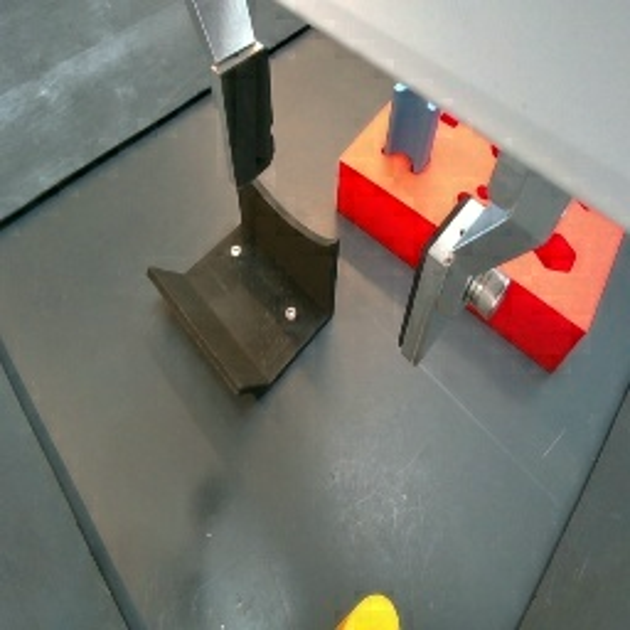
(1) Estimate the camera's range to the point at (308, 390). Reply in plain English.
Solution: Approximately 31.5 cm.
(2) Estimate the camera's range to the point at (397, 313). Reply in plain English.
Solution: Approximately 34.6 cm.
(3) Estimate the camera's range to the point at (198, 143). Reply in plain English.
Solution: Approximately 44.7 cm.
(4) Estimate the camera's range to the point at (166, 188). Reply in plain English.
Solution: Approximately 41.5 cm.
(5) Estimate the camera's range to the point at (520, 446). Reply in plain English.
Solution: Approximately 29.4 cm.
(6) Estimate the camera's range to the point at (97, 409). Reply in plain English.
Solution: Approximately 30.6 cm.
(7) Work out how far the point at (180, 257) is from the camera's viewpoint. Reply in plain English.
Solution: 37.4 cm.
(8) How far is it from the point at (166, 188) over to the point at (520, 446)? Reply in plain English.
Solution: Roughly 38.5 cm.
